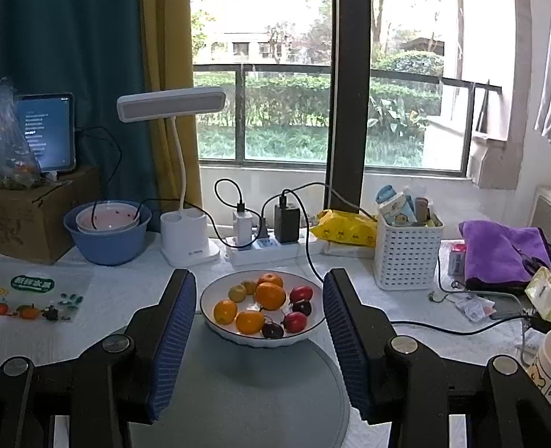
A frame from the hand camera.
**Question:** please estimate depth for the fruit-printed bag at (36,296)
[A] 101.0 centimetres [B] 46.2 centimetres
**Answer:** B

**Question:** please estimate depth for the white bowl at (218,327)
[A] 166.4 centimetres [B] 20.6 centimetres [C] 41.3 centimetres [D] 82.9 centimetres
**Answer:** C

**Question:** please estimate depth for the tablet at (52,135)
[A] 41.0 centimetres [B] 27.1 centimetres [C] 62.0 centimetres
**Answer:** C

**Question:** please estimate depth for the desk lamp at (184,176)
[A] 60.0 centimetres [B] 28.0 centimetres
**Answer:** A

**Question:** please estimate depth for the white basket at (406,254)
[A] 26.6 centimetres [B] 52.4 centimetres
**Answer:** B

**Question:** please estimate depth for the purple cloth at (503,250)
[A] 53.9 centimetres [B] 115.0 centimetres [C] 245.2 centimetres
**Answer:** A

